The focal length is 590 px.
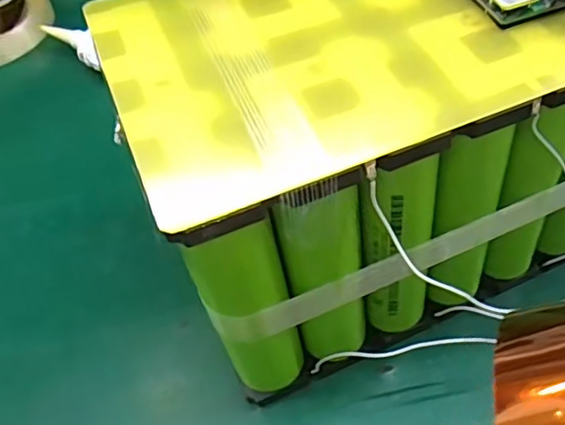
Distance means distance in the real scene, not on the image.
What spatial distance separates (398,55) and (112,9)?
0.12m

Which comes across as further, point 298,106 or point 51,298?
point 51,298

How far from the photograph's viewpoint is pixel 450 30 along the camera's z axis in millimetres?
227

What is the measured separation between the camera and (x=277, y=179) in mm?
190

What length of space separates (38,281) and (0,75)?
213mm

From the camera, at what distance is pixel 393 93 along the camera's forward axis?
20.9 cm

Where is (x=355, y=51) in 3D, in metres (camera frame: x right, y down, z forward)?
(0.029, -0.062, 0.226)

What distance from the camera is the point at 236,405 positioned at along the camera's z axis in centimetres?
29.7

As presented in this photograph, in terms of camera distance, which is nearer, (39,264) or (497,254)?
(497,254)

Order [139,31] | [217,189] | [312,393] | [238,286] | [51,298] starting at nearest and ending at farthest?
[217,189]
[238,286]
[139,31]
[312,393]
[51,298]

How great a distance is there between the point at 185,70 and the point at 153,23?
0.116 feet

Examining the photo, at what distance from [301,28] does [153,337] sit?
7.21 inches

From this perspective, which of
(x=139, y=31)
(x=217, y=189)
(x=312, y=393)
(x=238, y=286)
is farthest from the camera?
(x=312, y=393)

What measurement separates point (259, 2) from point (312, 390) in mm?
184

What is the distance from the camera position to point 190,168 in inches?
7.81

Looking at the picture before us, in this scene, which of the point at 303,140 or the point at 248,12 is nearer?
the point at 303,140

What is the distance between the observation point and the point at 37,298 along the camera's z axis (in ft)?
1.18

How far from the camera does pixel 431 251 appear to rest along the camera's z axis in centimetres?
25.4

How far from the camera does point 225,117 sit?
0.21m

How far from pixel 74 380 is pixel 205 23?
0.19 meters

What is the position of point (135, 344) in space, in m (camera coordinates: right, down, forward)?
(-0.076, 0.070, 0.329)

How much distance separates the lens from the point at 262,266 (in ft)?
0.72

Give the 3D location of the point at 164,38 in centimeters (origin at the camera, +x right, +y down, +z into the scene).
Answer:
(-4.5, -6.9, 24.5)
